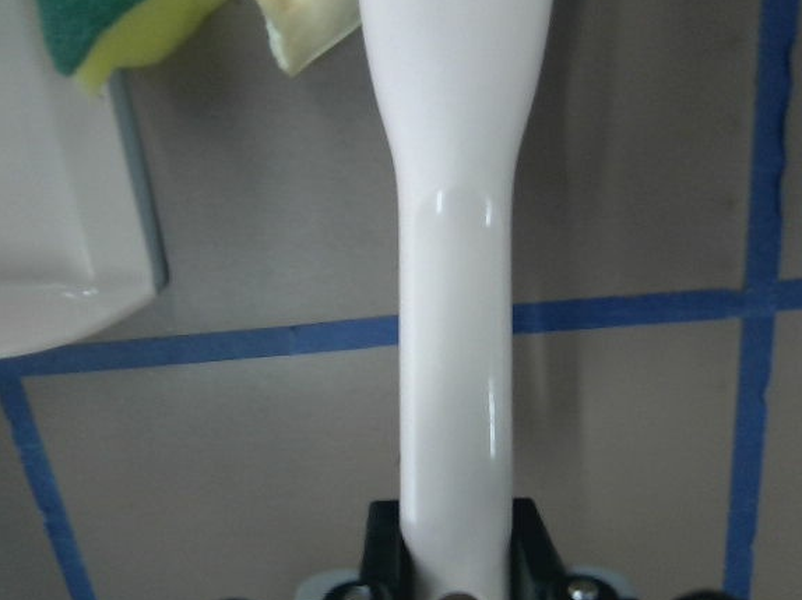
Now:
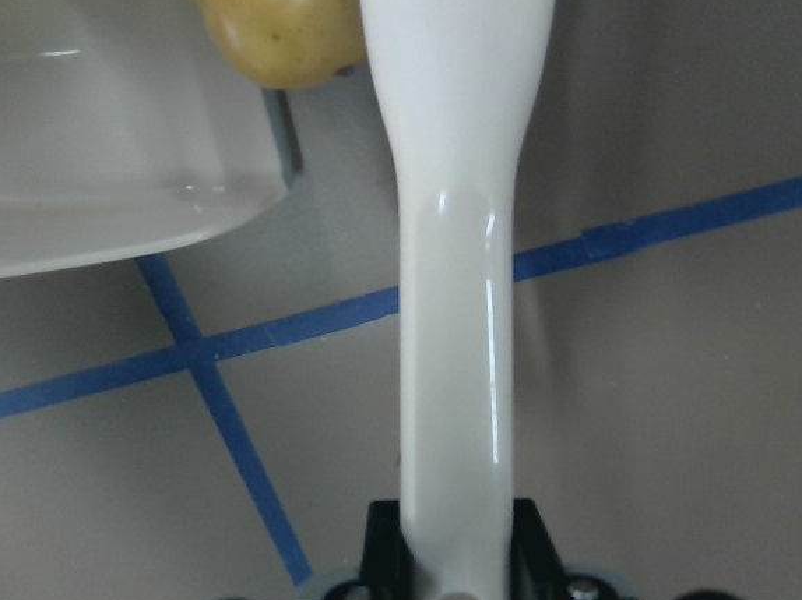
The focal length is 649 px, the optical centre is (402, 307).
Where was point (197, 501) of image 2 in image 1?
out of view
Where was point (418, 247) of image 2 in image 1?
moved
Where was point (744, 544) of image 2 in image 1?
out of view
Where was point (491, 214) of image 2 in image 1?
moved
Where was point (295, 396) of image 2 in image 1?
out of view
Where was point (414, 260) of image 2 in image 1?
moved
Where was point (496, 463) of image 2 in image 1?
moved
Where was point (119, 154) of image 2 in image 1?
out of view
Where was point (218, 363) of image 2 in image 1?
out of view
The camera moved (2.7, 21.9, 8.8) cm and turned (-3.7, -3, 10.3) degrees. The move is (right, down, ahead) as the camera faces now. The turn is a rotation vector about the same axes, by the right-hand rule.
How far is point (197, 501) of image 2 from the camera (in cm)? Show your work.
Match in image 1: out of view, so can't triangulate
Depth by eye: about 25.1 cm
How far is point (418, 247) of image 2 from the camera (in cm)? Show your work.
Match in image 1: it moved, so can't triangulate
Depth by eye: about 13.2 cm
